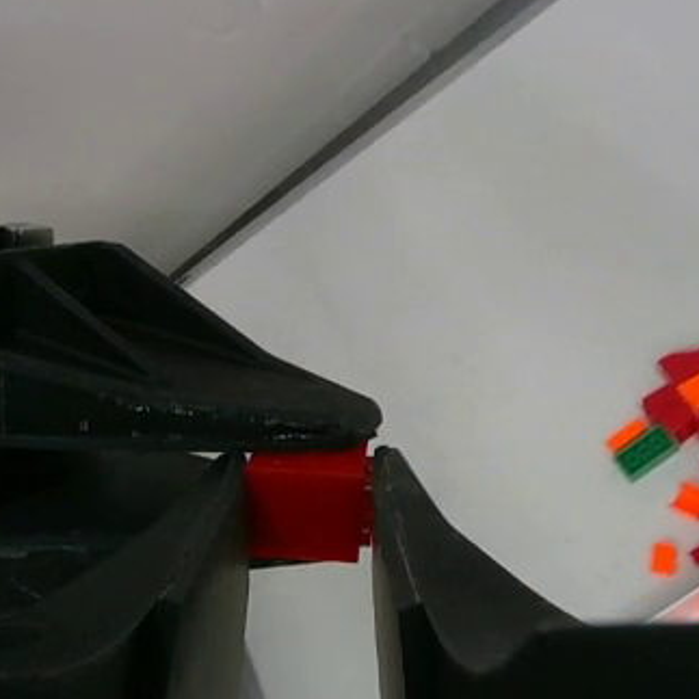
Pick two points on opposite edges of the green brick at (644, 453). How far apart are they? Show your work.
Physical span: about 3.0 cm
Endpoints: (624, 469), (669, 435)
Span in pixels = sqrt((669 - 624)^2 + (469 - 435)^2) = 56 px
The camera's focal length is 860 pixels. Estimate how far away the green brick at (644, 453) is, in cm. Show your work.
Depth = focal length * physical span / span in pixels = 860 * 3.0 / 56 = 46.1 cm
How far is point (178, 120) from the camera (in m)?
0.688
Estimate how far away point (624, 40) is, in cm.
58.6
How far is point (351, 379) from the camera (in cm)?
59.3
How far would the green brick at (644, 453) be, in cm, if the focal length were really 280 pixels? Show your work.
Depth = focal length * physical span / span in pixels = 280 * 3.0 / 56 = 15.0 cm
